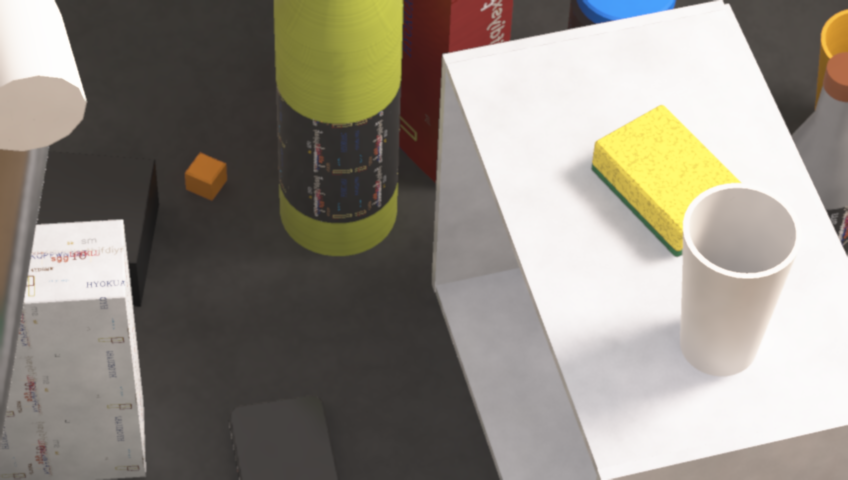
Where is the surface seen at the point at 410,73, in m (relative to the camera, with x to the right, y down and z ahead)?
(-0.010, -0.122, 1.895)

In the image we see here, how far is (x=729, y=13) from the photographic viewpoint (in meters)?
1.73

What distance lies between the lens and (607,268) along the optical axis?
1.60 meters

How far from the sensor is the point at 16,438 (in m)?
1.74

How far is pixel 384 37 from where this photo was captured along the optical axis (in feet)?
5.71

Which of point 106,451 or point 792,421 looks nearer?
point 792,421

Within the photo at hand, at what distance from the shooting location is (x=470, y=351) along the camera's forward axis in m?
1.86

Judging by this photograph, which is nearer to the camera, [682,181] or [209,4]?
[682,181]

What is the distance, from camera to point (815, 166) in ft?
5.85

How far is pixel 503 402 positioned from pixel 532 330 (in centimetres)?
6.7

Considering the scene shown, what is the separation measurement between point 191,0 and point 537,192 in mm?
530

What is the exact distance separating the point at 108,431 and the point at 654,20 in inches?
18.13

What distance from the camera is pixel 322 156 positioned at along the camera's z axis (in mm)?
1822

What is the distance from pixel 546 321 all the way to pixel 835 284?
182 millimetres

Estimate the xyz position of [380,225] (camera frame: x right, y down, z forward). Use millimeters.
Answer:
(-32, -11, 1907)

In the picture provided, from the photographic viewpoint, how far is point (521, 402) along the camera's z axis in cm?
183.2

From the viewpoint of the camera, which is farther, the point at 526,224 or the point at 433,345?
the point at 433,345
